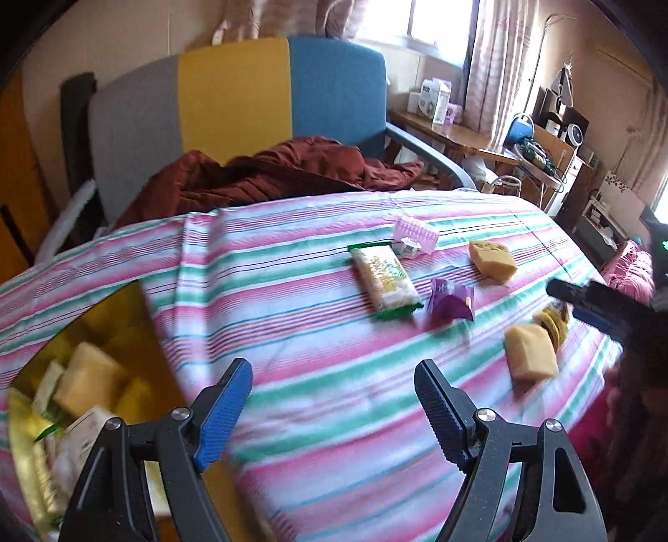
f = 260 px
How far are the spot at pixel <403, 348> and the spot at pixel <534, 322> from each other? [mm] -> 204 mm
What is the range offset of the spot at pixel <403, 348> behind the spot at pixel <403, 470>? [mm] -> 80 mm
How much distance separates the camera from the spot at pixel <534, 322>? [mm] -> 267 mm
Range to the spot at pixel <381, 340>? [mm] -> 253 mm
The spot at pixel <375, 236> further away than the spot at pixel <332, 349>? -> Yes
camera to the spot at pixel <430, 389> distance pls
[mm] -> 92 mm
So how far is the spot at pixel <430, 389> from the spot at pixel <403, 470>? [mm] -> 136 mm
